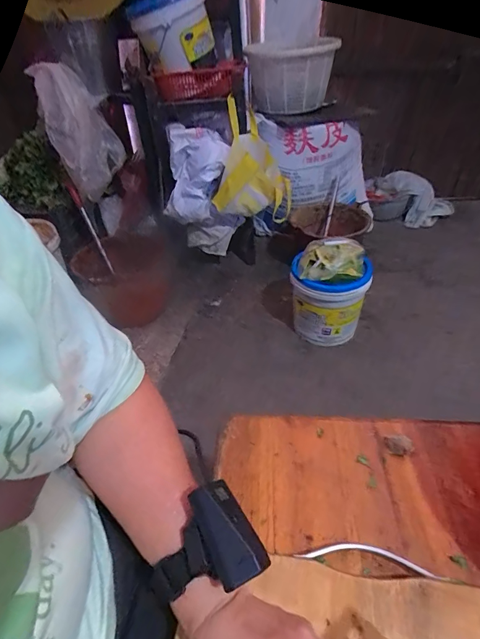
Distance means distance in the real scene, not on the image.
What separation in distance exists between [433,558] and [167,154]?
1.26 m

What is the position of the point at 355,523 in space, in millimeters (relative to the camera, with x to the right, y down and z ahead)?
(113, 198, 361)

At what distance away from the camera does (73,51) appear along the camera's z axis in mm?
1091

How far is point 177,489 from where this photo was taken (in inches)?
11.66

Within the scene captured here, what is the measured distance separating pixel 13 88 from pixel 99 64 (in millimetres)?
388

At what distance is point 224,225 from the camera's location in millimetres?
1406

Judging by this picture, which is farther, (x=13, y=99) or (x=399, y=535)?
(x=13, y=99)

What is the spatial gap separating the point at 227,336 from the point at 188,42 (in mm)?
871

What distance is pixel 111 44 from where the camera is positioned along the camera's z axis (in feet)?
3.67

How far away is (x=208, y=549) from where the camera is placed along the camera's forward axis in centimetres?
26.1

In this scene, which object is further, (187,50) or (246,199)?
(246,199)

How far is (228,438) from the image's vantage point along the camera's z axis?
1.459 feet

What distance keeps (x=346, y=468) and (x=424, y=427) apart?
0.11 m

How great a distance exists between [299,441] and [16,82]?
5.016ft

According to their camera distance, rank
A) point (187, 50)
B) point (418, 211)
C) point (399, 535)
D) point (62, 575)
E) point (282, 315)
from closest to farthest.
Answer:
1. point (62, 575)
2. point (399, 535)
3. point (187, 50)
4. point (282, 315)
5. point (418, 211)

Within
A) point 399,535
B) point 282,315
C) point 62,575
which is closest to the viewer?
point 62,575

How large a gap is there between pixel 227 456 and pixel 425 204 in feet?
5.87

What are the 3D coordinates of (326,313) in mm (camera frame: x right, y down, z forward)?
(265, -20, 1141)

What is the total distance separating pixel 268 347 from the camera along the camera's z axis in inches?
48.64

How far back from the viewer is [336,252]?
1096mm

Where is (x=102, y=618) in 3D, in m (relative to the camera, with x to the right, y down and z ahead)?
(-0.106, 0.230, 0.286)

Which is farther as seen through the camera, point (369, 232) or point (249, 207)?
point (369, 232)

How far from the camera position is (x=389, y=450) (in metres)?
0.41
